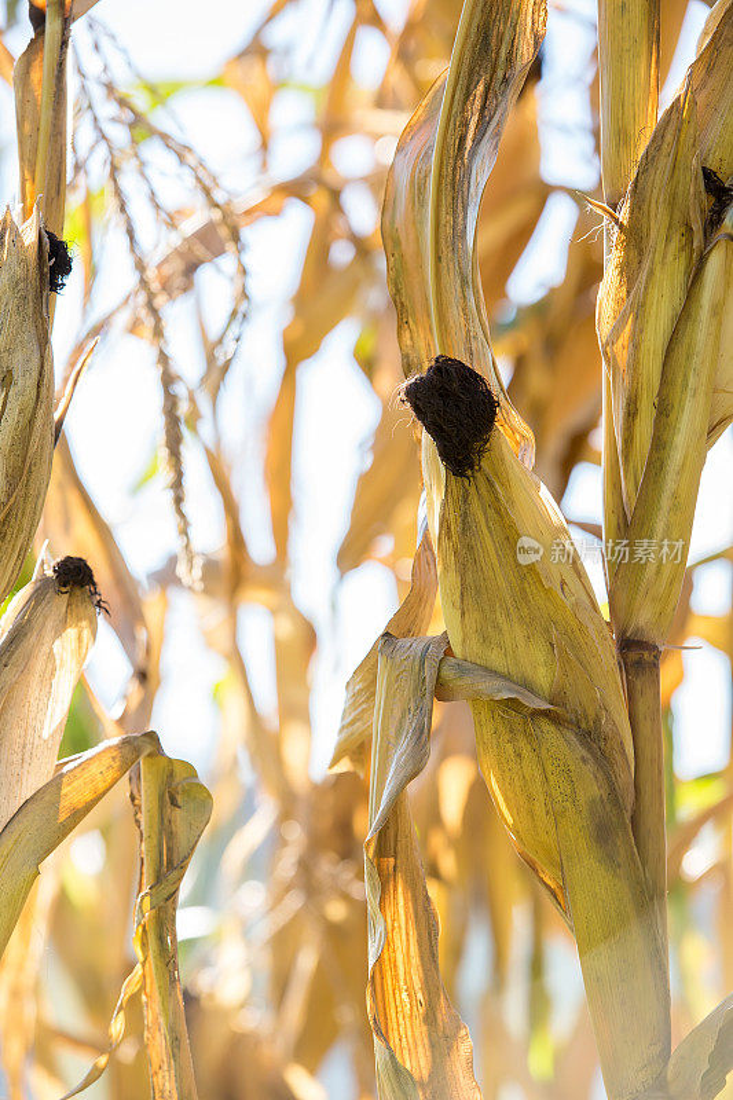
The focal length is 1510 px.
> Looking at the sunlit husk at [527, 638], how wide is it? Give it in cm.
6.1
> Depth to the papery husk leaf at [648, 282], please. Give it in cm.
65.2
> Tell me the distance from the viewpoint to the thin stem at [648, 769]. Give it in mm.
626
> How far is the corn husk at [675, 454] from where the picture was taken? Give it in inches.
25.2
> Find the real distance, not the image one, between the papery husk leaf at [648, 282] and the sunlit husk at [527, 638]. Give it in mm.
165
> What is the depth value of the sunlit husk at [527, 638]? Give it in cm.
61.7
